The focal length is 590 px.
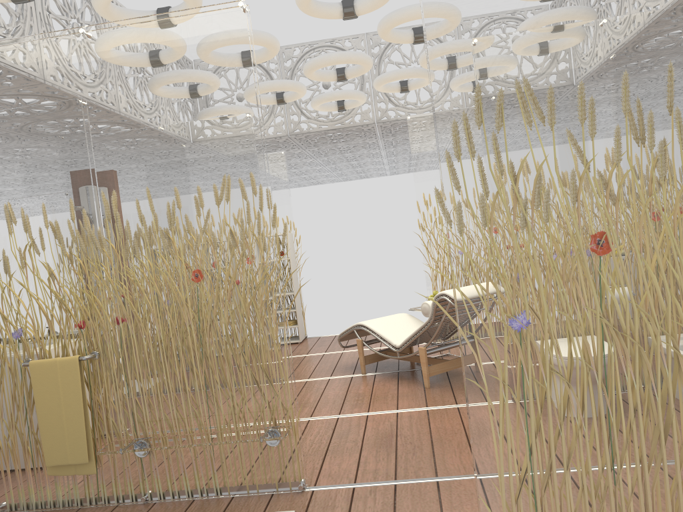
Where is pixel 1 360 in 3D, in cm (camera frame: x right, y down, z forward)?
(-189, 58, 329)

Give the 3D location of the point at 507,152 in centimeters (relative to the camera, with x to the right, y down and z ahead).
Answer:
(49, -31, 175)

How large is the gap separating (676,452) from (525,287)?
650mm

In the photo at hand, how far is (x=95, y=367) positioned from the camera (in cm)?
323

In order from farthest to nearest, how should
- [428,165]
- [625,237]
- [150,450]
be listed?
1. [428,165]
2. [150,450]
3. [625,237]

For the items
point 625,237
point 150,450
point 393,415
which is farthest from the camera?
point 393,415

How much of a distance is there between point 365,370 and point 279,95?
133 inches

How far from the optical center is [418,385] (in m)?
5.02

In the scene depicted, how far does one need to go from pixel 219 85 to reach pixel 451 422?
8.52ft

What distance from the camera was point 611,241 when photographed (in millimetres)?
1728

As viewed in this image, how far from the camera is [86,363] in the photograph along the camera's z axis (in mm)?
3237

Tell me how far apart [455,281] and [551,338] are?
33 centimetres

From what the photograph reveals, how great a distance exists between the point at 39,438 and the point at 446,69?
296 centimetres

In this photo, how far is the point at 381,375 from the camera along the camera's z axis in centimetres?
556

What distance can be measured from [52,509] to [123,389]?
81cm

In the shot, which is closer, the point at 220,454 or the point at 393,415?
the point at 220,454

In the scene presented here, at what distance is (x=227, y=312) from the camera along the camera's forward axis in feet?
10.3

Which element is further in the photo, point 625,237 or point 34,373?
point 34,373

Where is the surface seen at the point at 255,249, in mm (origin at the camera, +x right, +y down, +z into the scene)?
(-455, -33, 3113)

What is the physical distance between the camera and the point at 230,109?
3.10 m

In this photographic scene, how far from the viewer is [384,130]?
8.52 meters

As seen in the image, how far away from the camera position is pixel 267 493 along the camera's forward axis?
3.16m

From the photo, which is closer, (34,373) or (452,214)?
(452,214)
